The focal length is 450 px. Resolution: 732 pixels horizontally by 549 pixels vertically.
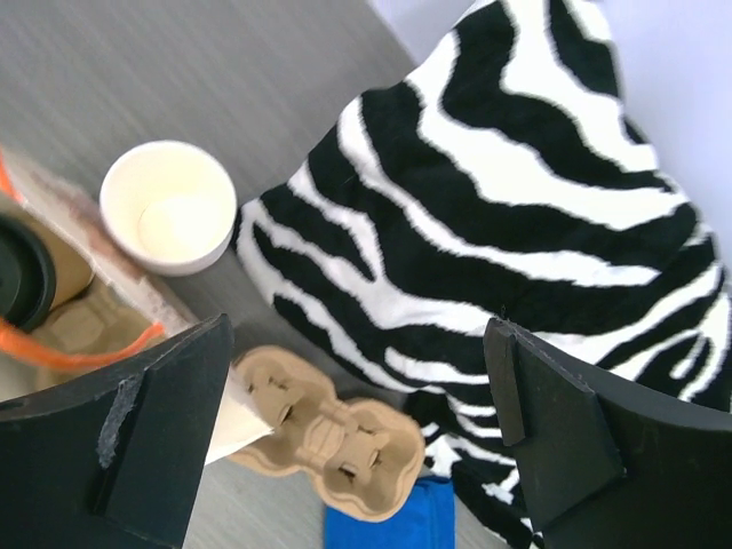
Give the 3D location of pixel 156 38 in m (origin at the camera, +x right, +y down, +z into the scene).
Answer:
(-0.218, -0.243, 0.456)

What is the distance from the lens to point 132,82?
444 millimetres

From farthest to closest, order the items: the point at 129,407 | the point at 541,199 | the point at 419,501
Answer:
1. the point at 419,501
2. the point at 541,199
3. the point at 129,407

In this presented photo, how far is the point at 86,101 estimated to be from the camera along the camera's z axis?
427 mm

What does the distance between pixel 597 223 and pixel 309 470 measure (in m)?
0.327

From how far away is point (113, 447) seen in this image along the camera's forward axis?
8.0 centimetres

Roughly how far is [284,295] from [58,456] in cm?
39.1

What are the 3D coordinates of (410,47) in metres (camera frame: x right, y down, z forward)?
(0.054, -0.288, 0.567)

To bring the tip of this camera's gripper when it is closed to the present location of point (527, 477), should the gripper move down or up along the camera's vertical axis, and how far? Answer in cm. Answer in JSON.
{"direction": "down", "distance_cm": 3.4}

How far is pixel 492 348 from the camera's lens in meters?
0.147

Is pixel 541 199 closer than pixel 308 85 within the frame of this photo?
Yes

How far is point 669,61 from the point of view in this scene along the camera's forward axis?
378mm

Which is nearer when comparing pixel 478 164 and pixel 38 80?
pixel 478 164

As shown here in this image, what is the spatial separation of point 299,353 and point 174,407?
37.9 cm

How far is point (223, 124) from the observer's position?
47.3cm

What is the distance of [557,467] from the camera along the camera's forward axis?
97 millimetres

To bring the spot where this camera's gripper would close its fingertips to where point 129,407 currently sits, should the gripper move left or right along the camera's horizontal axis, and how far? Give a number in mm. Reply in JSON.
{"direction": "left", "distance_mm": 43}

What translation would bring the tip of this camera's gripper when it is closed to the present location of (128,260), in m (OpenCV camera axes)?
(-0.158, -0.027, 0.151)

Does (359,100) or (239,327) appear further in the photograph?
(239,327)

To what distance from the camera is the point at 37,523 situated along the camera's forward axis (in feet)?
0.218

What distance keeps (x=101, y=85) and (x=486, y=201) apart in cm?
38.5

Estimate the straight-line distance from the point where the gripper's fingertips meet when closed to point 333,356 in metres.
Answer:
0.335

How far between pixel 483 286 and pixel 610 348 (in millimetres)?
118

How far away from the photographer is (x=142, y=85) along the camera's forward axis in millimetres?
447

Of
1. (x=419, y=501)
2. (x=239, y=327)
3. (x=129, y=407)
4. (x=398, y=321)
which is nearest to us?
(x=129, y=407)

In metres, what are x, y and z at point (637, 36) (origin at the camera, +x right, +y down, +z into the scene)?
(0.233, -0.206, 0.383)

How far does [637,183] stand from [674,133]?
0.110 metres
